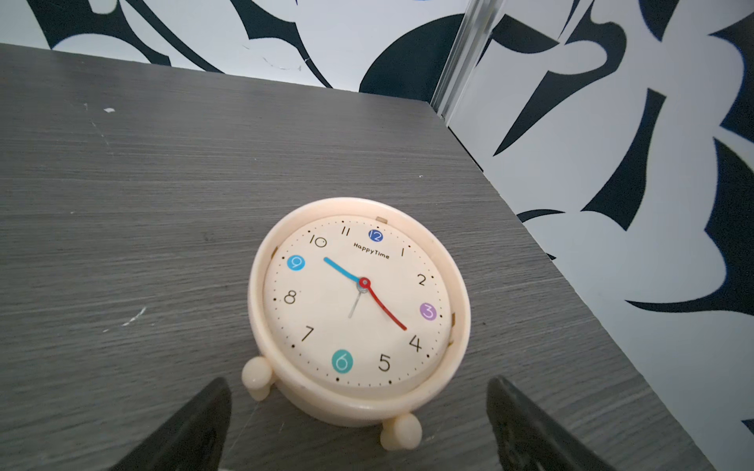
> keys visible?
no
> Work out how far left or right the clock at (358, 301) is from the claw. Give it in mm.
left: 2 mm
